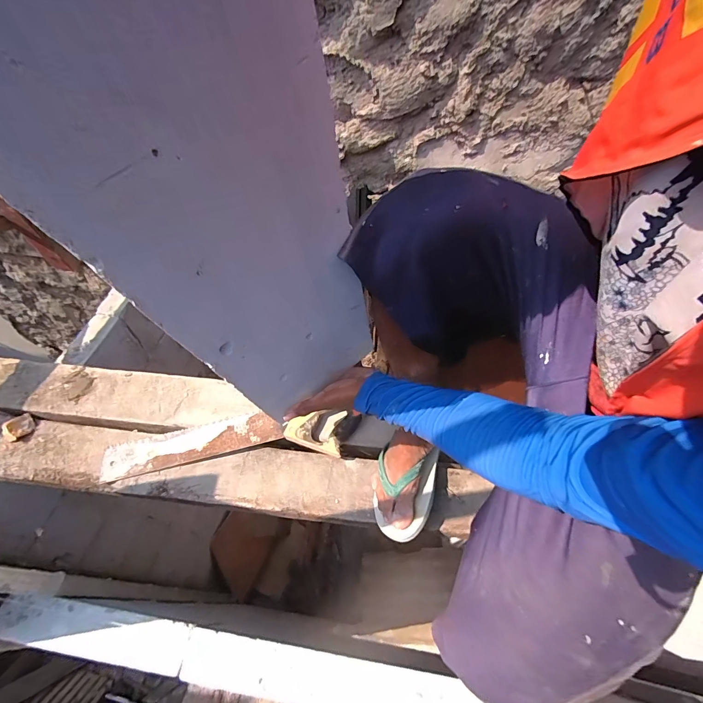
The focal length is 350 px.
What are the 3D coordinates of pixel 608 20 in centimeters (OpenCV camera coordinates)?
(38.4, -49.5, 52.7)

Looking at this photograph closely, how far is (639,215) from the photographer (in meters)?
0.216

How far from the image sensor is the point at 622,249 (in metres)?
0.240

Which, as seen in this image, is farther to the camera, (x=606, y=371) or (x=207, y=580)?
(x=207, y=580)

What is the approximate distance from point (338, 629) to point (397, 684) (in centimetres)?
163.4

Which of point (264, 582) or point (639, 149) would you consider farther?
point (264, 582)

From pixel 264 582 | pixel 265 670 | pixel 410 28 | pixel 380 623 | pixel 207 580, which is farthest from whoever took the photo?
pixel 264 582

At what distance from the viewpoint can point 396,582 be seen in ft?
6.673

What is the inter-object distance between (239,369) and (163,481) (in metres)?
0.428

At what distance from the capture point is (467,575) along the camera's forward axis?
36.5 cm

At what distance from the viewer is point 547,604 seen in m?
0.315

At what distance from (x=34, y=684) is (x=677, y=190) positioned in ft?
9.482

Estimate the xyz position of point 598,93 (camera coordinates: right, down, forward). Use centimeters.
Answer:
(41.7, -43.6, 59.5)

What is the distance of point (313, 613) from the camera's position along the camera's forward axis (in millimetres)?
2037

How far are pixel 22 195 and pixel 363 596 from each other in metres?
2.322

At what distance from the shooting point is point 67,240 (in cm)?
20.5

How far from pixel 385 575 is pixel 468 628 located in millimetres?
2020

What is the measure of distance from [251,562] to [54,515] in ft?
4.667

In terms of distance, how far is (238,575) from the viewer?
2.070m

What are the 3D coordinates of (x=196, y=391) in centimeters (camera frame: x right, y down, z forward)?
(-33.9, 8.8, 77.2)

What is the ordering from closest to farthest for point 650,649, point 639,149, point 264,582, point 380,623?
1. point 639,149
2. point 650,649
3. point 380,623
4. point 264,582

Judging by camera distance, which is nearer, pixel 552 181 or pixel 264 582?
pixel 552 181

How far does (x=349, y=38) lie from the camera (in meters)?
0.581
